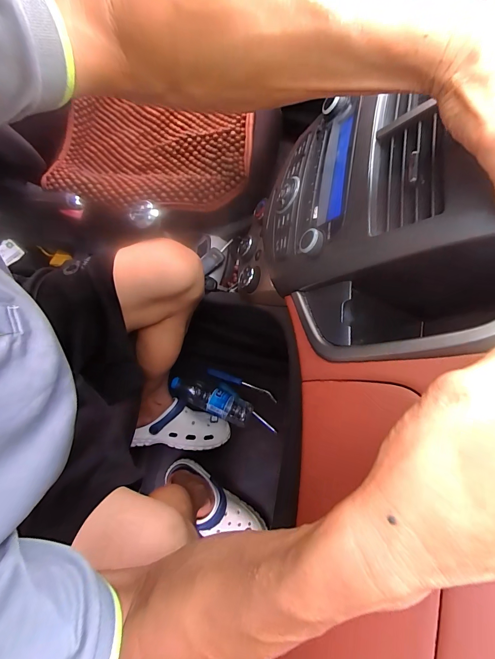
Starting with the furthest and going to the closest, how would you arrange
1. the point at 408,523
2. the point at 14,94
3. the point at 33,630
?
1. the point at 14,94
2. the point at 33,630
3. the point at 408,523

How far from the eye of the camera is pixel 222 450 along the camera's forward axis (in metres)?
0.809

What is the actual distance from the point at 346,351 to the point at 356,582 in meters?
0.176

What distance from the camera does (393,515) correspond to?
13.2 centimetres

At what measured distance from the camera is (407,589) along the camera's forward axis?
0.435 feet

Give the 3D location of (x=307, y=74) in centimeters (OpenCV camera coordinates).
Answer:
(4.1, -17.5, 22.1)

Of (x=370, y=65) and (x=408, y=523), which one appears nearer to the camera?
(x=408, y=523)

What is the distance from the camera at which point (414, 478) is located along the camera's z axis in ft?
0.427

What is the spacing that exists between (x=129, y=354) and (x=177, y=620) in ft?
1.398

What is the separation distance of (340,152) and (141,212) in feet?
1.002

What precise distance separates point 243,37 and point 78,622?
39.0 cm

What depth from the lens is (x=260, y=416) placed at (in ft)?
2.708

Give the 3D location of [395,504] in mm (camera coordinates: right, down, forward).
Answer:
(61, 72, 132)

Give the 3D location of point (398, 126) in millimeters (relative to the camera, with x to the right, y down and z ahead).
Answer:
(130, -174, 276)

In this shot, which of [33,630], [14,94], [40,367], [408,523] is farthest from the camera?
[40,367]

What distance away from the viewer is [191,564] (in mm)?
230

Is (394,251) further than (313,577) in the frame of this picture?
Yes

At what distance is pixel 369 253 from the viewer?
272 millimetres

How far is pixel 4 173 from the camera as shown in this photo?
2.013ft

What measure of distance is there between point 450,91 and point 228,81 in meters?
0.145

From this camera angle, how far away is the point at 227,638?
0.181 m

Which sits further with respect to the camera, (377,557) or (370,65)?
(370,65)

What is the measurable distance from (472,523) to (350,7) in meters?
0.288
